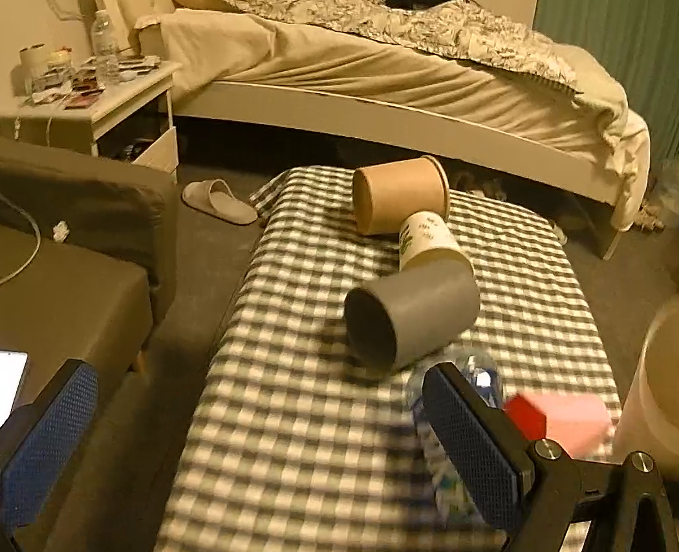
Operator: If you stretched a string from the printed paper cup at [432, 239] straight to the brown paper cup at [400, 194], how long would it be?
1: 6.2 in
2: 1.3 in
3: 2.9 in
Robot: 3
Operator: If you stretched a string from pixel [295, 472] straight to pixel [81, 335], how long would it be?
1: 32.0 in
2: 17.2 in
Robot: 2
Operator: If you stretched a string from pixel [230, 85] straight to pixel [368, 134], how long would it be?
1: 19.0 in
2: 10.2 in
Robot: 1
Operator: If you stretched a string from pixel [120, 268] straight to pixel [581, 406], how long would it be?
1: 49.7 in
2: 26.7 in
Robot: 2
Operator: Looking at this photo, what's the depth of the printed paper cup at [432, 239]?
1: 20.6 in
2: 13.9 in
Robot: 2
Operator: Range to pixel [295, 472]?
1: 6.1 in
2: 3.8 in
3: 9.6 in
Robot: 3
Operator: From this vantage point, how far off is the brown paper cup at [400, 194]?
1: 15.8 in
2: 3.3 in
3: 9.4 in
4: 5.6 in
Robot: 1
